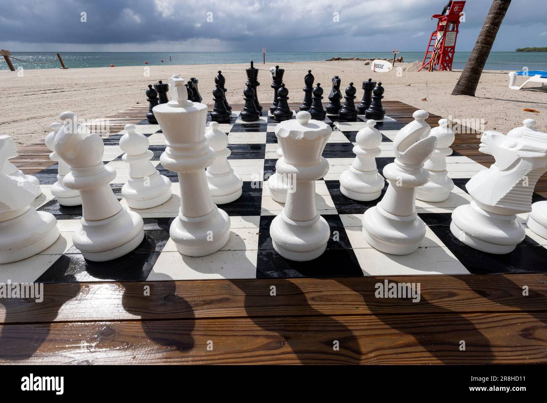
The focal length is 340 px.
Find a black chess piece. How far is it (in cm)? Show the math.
Position in the image: (253, 84)
Edge pixels: (250, 60), (261, 114)
Span in pixels = √((261 - 250)² + (114 - 60)²) = 55 px
Physical span ≈ 52.5 cm
Distance from the camera = focal length × physical span / span in pixels = 340 × 52.5 / 55 = 324.5 cm
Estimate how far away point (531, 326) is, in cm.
117.9
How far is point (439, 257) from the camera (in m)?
1.445
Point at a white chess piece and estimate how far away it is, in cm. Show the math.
Position in the image: (191, 171)
Edge pixels: (174, 76), (204, 254)
Span in pixels = √((204 - 174)² + (254 - 76)²) = 181 px
Physical span ≈ 74.5 cm
Distance from the camera = focal length × physical span / span in pixels = 340 × 74.5 / 181 = 139.9 cm
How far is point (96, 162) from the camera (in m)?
1.385
